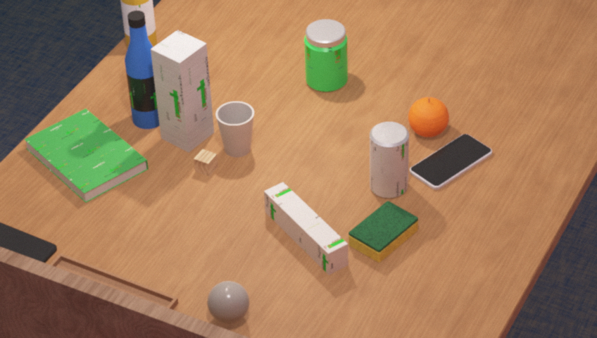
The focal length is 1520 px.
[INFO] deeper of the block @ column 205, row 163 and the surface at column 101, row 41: the surface at column 101, row 41
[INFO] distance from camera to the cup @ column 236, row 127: 2.6 m
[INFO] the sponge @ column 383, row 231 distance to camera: 2.5 m
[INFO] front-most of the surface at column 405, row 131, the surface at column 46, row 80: the surface at column 405, row 131
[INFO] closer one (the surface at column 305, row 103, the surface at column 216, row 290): the surface at column 216, row 290
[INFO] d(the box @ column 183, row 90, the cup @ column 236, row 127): 0.1 m
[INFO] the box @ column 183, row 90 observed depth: 2.6 m
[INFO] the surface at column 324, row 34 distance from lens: 2.8 m
